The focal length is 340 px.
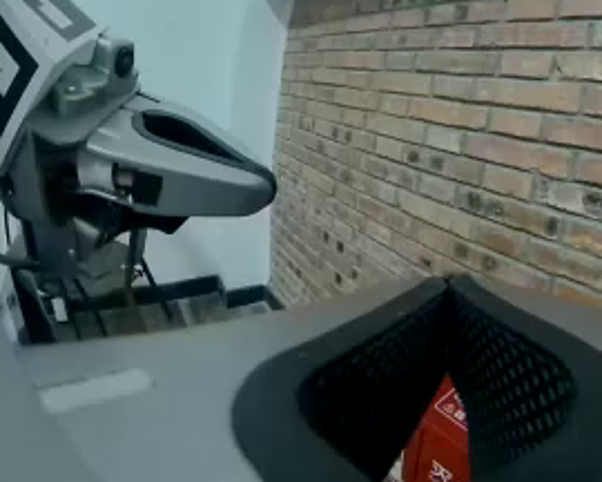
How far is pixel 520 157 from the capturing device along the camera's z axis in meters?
0.517

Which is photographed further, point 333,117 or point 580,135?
point 333,117

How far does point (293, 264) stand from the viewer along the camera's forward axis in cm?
152.4

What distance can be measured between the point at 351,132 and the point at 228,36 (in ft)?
2.547

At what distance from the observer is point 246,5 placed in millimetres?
1278

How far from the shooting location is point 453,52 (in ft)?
1.956

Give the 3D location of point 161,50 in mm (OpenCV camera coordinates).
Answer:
(-623, -706, 1304)

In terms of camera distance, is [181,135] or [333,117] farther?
[333,117]

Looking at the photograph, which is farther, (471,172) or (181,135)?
(471,172)

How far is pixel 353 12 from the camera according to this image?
90.4 cm

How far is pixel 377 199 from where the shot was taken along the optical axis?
932mm

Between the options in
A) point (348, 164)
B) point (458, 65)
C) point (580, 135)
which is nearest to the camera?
point (580, 135)

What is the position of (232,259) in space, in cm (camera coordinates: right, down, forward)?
(-32.2, 9.3, 176.9)

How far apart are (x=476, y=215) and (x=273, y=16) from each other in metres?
1.240

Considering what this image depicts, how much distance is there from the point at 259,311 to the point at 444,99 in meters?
1.422

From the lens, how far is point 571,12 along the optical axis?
343 millimetres

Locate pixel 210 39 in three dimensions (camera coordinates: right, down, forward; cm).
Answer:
(-43.5, -78.8, 132.0)

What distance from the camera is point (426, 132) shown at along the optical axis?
2.357 feet

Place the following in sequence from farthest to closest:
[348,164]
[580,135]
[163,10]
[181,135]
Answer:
1. [163,10]
2. [348,164]
3. [580,135]
4. [181,135]

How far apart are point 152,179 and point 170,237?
1.633 metres

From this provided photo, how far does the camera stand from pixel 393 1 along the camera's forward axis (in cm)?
73.4

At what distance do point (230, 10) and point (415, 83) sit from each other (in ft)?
3.296

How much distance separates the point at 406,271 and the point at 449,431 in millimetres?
390
